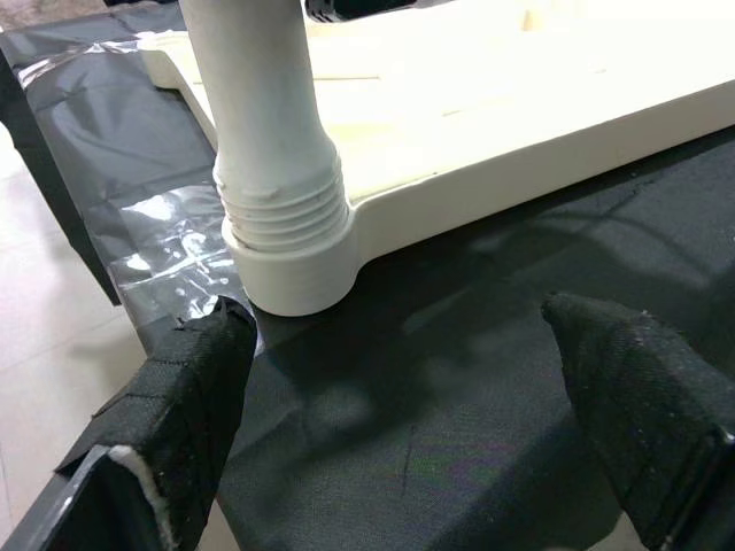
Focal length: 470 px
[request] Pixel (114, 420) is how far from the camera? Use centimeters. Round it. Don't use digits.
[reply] Six centimetres
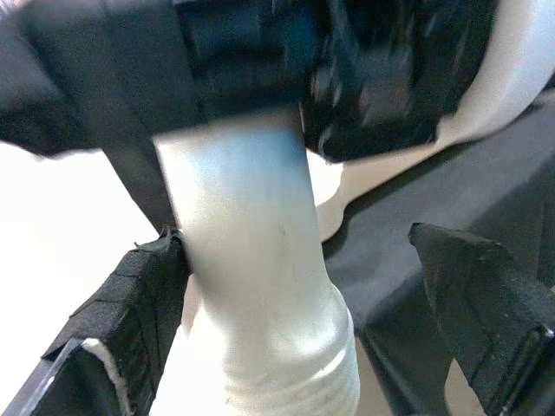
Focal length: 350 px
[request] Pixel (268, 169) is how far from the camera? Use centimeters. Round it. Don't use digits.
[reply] Eight centimetres
